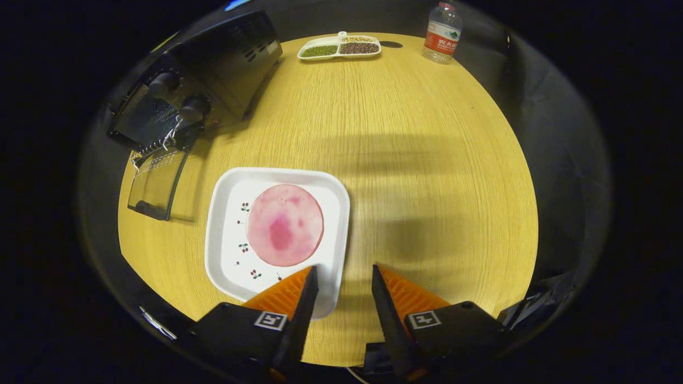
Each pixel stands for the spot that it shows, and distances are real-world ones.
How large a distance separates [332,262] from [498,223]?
0.184 m

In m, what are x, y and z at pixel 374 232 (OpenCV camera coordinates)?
(0.029, 0.040, 0.149)

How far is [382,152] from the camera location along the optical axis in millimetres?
175

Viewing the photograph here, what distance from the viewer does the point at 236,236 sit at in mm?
160

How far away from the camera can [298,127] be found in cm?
19.7

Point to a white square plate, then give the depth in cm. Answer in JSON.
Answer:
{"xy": [226, 215], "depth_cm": 16.9}

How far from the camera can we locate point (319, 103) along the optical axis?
0.208 metres

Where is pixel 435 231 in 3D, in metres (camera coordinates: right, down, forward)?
(0.086, 0.041, 0.143)

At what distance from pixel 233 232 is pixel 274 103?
0.209m

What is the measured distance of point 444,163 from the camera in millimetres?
164

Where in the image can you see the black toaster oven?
(210,77)

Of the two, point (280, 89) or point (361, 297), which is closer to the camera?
point (361, 297)

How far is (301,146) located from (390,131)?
101mm

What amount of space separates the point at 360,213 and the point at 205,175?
0.216m

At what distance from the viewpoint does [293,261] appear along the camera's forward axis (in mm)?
146

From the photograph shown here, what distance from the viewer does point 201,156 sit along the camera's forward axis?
206mm

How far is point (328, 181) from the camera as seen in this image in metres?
0.159

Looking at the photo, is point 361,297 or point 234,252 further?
point 234,252

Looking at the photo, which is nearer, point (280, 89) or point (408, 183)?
point (408, 183)

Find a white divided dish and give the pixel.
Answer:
[339, 48]

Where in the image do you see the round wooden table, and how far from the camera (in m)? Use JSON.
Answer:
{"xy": [431, 159], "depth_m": 0.167}

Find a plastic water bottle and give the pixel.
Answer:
(442, 32)
